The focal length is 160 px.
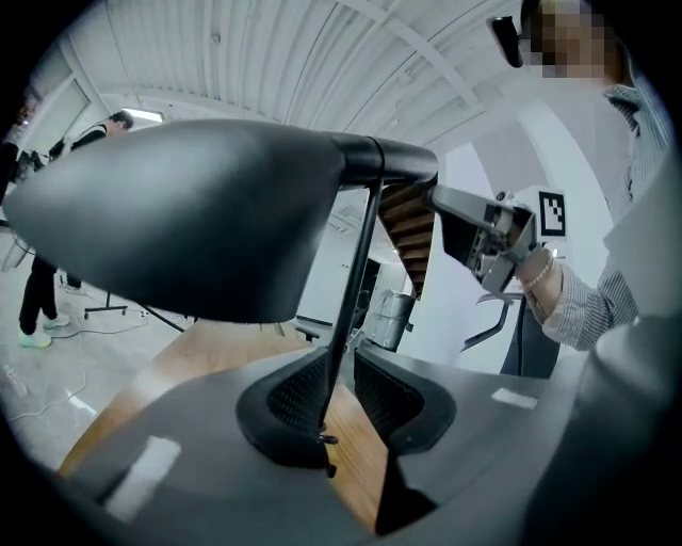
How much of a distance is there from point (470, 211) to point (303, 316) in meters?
3.891

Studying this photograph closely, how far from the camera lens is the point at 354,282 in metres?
0.123

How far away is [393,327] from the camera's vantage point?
2.338 meters

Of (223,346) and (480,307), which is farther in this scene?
(480,307)

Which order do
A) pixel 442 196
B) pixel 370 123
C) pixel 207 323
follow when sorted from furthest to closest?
pixel 370 123
pixel 207 323
pixel 442 196

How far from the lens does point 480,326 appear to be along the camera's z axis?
0.946 m

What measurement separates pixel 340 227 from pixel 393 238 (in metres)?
1.469

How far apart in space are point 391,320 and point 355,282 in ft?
8.040

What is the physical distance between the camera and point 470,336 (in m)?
0.977

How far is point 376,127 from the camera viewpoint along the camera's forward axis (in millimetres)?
1542

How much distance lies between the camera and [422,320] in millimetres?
1089

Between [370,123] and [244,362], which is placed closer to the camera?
[244,362]

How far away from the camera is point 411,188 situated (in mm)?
2225

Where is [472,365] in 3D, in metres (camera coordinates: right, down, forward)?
(0.921, 0.667, 0.854)

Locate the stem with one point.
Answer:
(346, 319)

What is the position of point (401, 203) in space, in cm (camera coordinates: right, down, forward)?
(105.2, -120.8, 264.4)

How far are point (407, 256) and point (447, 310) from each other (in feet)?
6.164

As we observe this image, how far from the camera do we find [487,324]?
903 mm
